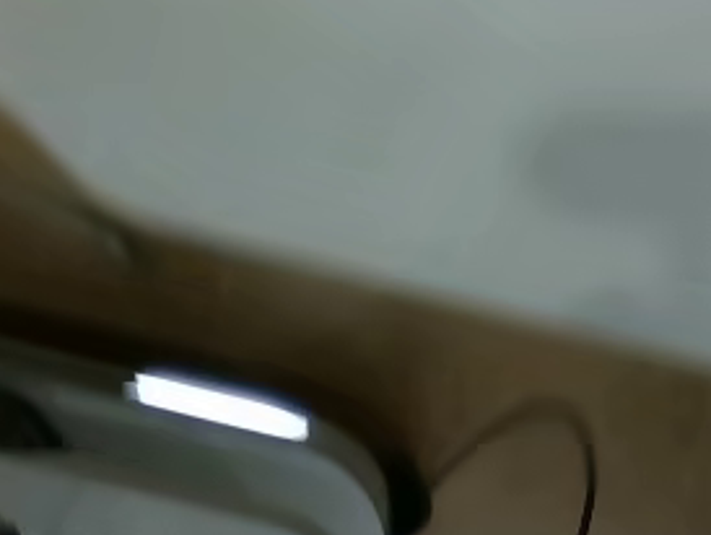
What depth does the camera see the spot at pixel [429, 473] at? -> 1.288 m
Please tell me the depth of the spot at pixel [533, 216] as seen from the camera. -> 0.451 m
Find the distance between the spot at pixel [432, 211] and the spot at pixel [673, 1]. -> 0.090 m
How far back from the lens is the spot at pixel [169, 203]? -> 0.456 m
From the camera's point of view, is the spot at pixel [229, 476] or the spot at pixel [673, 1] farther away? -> the spot at pixel [229, 476]
